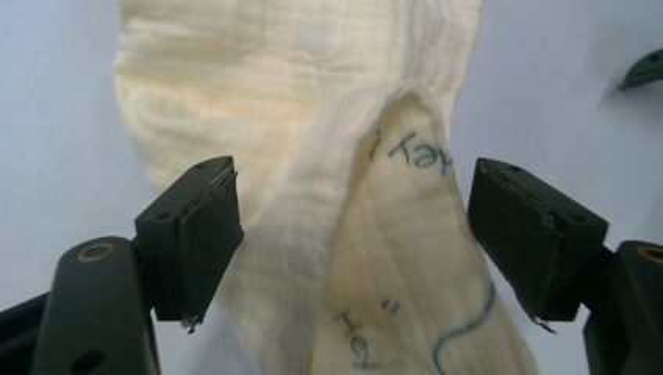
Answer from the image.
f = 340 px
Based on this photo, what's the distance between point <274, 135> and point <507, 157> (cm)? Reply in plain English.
The segment joining point <274, 135> and point <507, 157> has a length of 10.8 cm.
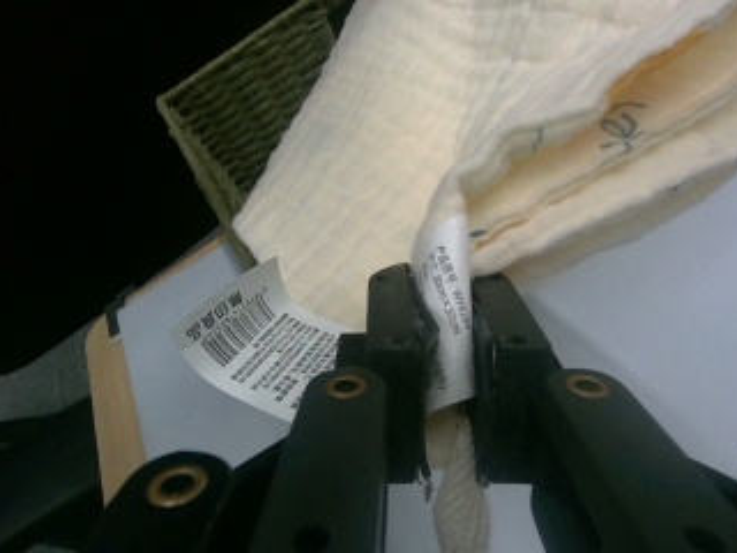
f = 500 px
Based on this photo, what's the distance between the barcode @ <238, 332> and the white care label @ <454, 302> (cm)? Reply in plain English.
The segment joining the barcode @ <238, 332> and the white care label @ <454, 302> has a length of 6.5 cm.
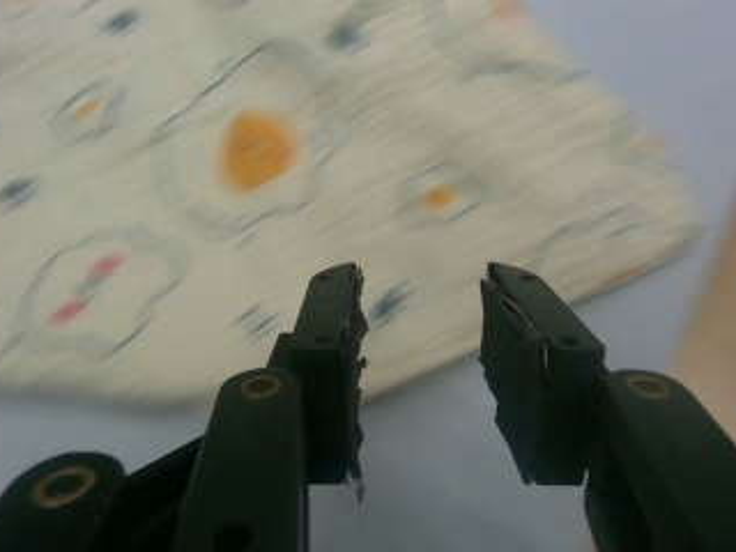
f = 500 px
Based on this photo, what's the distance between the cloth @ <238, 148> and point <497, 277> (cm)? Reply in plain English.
The segment joining the cloth @ <238, 148> and point <497, 277> has a length of 14.4 cm.
